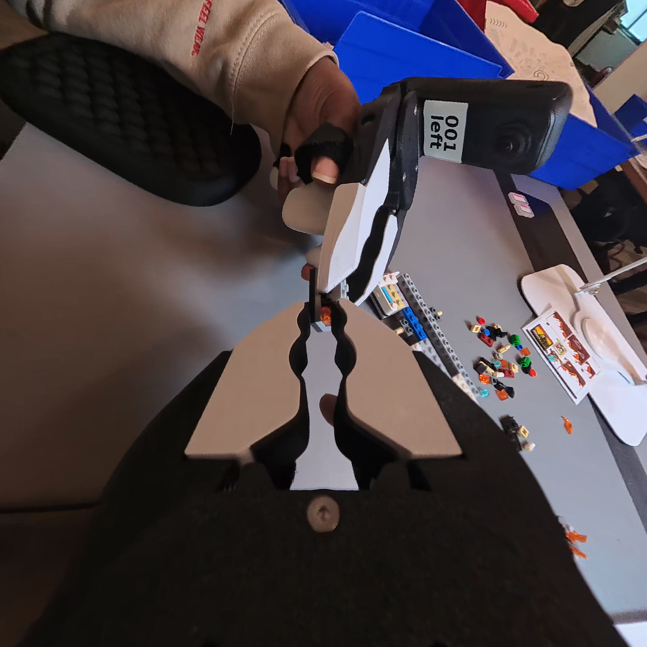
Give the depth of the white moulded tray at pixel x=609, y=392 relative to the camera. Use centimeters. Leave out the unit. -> 33.0
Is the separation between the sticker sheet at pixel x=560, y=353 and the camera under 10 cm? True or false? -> False
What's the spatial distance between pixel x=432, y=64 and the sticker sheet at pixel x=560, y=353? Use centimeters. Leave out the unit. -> 37.8
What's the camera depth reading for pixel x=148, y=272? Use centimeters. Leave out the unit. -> 18.8
